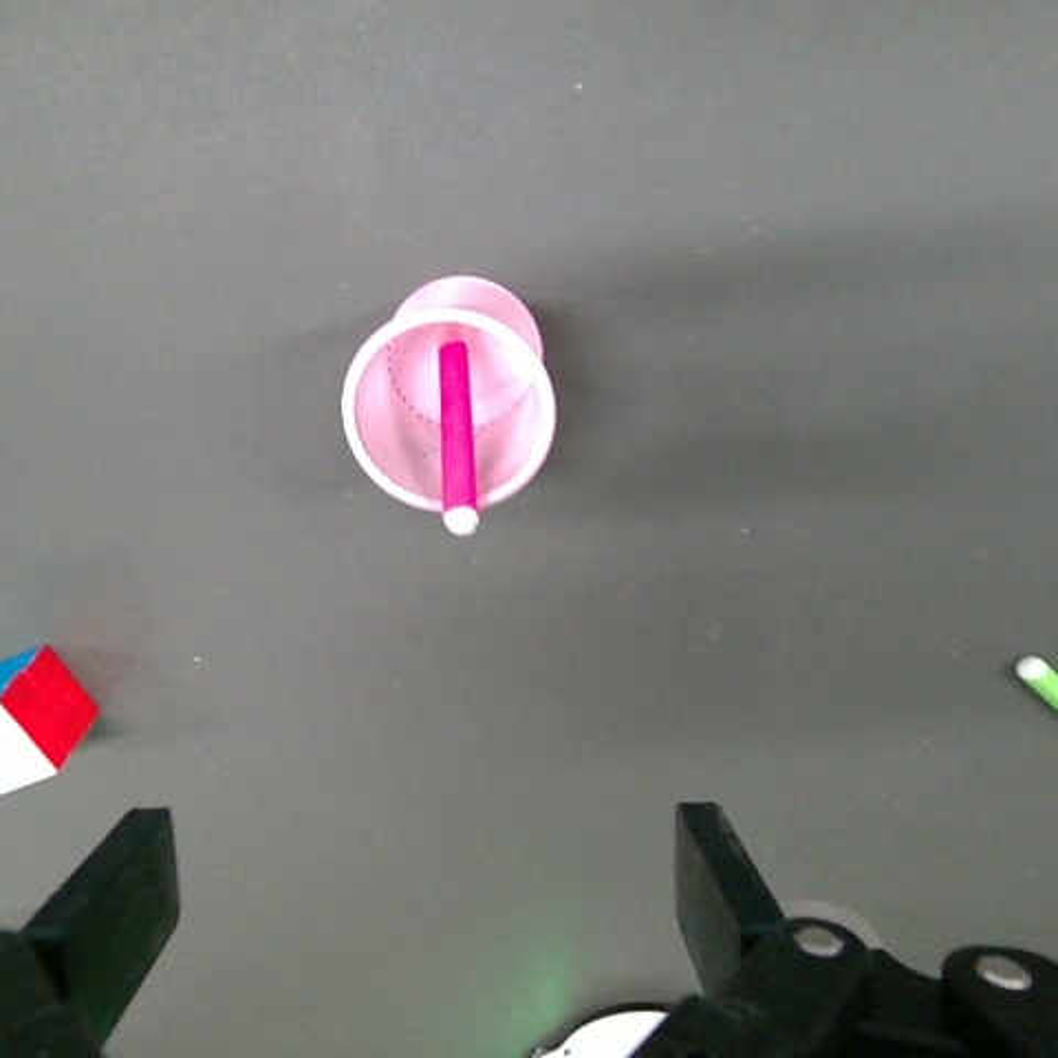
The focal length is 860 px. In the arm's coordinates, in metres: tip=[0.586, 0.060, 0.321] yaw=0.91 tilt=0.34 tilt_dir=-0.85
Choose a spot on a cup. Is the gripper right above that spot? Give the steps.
Cup: at (371, 417)
Spot straight below the gripper: (500, 409)
Gap right in the picture ≈ -0.057 m
Gap up in the picture ≈ 0.014 m
Picture right, in the arm's axes = (cos(yaw), sin(yaw)) = (cos(0.91), sin(0.91)) = (0.614, 0.790)
Picture up, in the arm's axes = (-sin(yaw), cos(yaw)) = (-0.790, 0.614)
Move = gap right × picture right + gap up × picture up = -0.057 × (0.614, 0.790) + 0.014 × (-0.790, 0.614) = (-0.046, -0.036) m
New position = tip + move = (0.586, 0.060) + (-0.046, -0.036) = (0.540, 0.024) m
Distance to move = √((-0.046)² + (-0.036)²) = 0.058 m
Lined up (within 0.02 m)? 0.058 ≥ 0.02, so no
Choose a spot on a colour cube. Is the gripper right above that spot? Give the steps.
Colour cube: at (9, 721)
Spot straight below the gripper: (500, 409)
Gap right in the picture ≈ -0.290 m
Gap up in the picture ≈ -0.174 m
Picture right, in the arm's axes = (cos(yaw), sin(yaw)) = (cos(0.91), sin(0.91)) = (0.614, 0.790)
Picture up, in the arm's axes = (-sin(yaw), cos(yaw)) = (-0.790, 0.614)
Move = gap right × picture right + gap up × picture up = -0.290 × (0.614, 0.790) + (-0.174) × (-0.790, 0.614) = (-0.041, -0.336) m
New position = tip + move = (0.586, 0.060) + (-0.041, -0.336) = (0.545, -0.276) m
Distance to move = √((-0.041)² + (-0.336)²) = 0.338 m
Lined up (within 0.02 m)? 0.338 ≥ 0.02, so no
